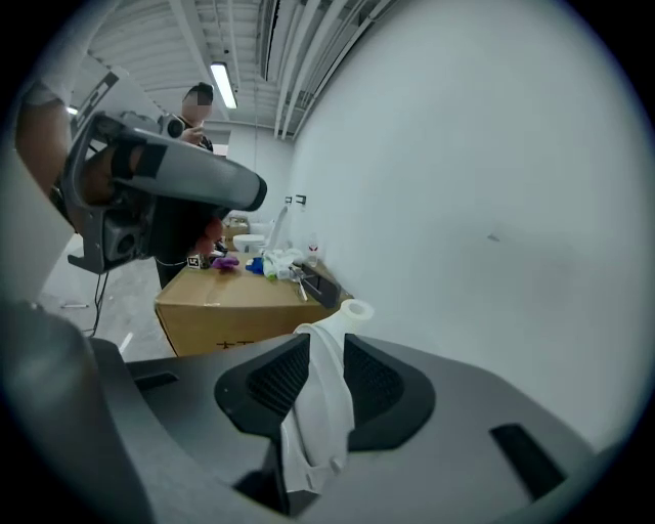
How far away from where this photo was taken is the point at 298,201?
5.804 feet

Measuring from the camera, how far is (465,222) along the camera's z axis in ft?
0.881

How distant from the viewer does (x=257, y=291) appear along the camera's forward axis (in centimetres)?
60.2

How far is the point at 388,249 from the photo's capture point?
49.9 cm

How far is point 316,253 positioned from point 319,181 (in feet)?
2.211

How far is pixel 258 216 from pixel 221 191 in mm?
3546

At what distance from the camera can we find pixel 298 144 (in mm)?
2431

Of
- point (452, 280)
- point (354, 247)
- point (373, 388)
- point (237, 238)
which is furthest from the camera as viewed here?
point (237, 238)

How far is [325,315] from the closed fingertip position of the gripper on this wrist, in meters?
0.552

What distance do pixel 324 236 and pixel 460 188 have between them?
82.1 cm

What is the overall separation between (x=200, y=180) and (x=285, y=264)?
2.342 feet

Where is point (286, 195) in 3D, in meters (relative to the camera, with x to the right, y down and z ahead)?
(-0.892, -1.383, 3.138)

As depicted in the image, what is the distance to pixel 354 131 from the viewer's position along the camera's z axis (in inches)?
28.17

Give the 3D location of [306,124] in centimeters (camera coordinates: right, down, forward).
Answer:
(-33.4, -216.9, 199.6)

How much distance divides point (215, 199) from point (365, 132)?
0.843m

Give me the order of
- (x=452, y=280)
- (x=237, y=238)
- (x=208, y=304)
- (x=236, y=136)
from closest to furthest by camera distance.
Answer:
(x=452, y=280), (x=208, y=304), (x=237, y=238), (x=236, y=136)

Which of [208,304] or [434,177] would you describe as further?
[208,304]

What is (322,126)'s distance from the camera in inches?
48.72

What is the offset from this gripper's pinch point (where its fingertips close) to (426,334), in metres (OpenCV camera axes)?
(0.264, 0.139, 0.235)

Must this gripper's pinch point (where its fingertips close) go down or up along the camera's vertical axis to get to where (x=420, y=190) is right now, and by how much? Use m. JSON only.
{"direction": "up", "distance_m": 0.249}

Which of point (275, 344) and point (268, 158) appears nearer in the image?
point (275, 344)

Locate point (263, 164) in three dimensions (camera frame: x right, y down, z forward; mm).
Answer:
(-1375, -2066, 2890)

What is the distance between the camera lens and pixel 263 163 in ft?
9.457

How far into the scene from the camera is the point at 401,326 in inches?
16.62

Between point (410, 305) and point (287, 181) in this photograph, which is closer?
point (410, 305)

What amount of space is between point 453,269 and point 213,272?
0.912m

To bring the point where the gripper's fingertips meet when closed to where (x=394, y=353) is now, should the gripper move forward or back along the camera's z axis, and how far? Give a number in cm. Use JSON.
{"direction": "back", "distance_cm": 3.1}
